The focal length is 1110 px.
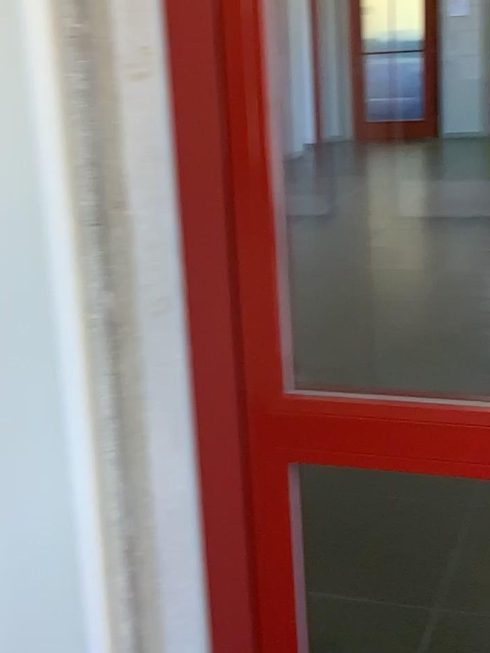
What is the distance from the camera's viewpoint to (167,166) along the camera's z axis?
1.39 meters

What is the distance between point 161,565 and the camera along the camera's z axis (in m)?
1.52

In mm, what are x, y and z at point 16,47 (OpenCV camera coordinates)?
(-270, -330, 1296)

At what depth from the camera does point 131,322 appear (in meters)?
1.43

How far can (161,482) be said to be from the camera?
148 cm

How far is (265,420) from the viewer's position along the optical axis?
1.48 meters

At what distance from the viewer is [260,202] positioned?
4.63ft

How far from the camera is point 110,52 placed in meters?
1.35

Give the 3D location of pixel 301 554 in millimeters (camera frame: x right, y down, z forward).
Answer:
(82, 329, 1608)

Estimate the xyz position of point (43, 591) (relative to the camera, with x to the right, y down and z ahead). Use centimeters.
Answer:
(-26, 34, 142)

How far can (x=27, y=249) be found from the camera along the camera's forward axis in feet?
4.43

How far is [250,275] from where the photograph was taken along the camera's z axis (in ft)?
4.74
